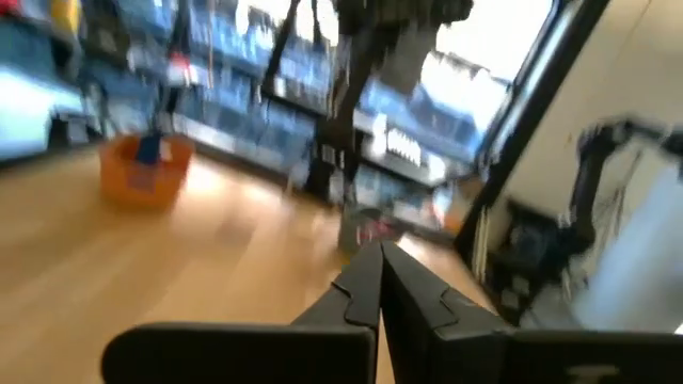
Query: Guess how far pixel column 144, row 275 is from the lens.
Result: Approx. 0.356 m.
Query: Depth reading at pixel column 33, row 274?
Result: Approx. 0.302 m.
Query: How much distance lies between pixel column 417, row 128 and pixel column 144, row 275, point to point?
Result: Approx. 3.547 m.
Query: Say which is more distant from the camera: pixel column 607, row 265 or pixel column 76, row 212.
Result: Pixel column 607, row 265.
